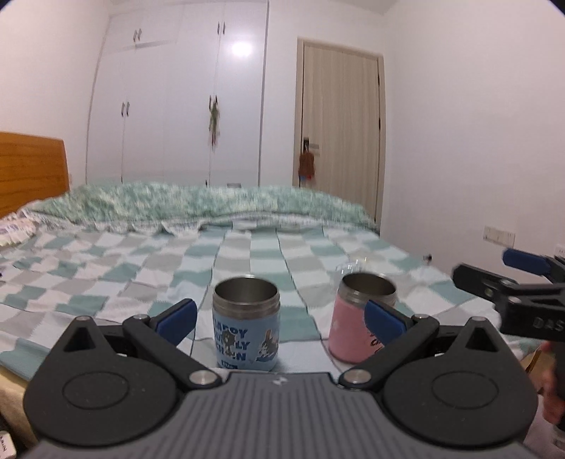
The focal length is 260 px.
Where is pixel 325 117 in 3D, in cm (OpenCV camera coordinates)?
(37.8, -109.8, 223.8)

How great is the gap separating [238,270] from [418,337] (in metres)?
0.599

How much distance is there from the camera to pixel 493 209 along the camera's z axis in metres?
1.204

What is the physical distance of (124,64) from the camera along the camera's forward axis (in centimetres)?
178.5

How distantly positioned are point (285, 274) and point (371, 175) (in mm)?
2090

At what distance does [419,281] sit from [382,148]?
85.81 inches

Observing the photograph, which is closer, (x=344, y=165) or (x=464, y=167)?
(x=464, y=167)

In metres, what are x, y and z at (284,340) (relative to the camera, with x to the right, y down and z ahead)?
(0.001, 0.152, 0.366)

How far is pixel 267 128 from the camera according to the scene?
7.158 feet

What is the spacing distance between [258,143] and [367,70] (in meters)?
1.384

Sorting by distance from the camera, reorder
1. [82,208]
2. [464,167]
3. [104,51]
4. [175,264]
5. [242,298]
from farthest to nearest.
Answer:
[104,51], [464,167], [82,208], [175,264], [242,298]

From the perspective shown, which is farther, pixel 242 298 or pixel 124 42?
pixel 124 42

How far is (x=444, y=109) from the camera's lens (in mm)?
1536

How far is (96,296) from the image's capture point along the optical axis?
0.415 metres

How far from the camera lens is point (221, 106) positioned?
2.069 m

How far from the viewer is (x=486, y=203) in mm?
1257

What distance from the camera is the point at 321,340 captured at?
370 mm

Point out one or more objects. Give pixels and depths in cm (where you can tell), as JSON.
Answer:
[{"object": "checked bedspread", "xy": [106, 268], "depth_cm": 58.5}, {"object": "pink steel cup", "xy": [360, 318]}, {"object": "blue steel cup", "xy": [246, 325], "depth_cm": 26.4}]
